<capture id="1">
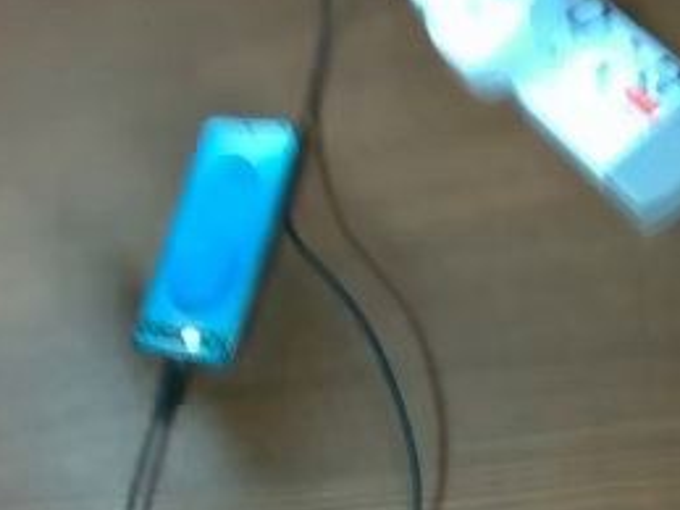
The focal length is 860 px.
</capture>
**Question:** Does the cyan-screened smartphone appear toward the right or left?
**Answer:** left

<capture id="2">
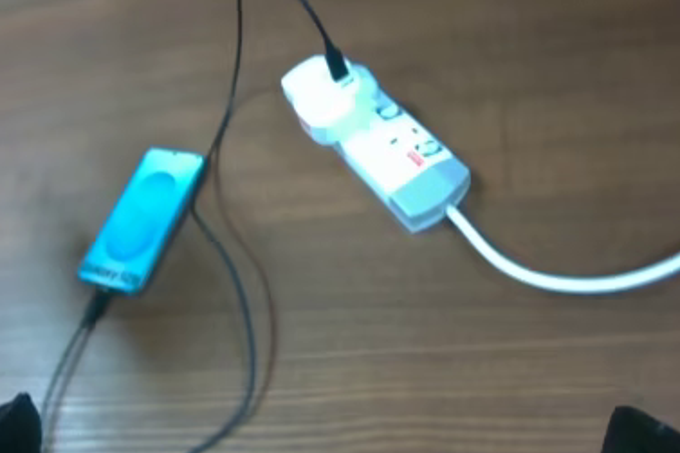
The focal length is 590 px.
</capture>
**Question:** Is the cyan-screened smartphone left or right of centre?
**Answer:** left

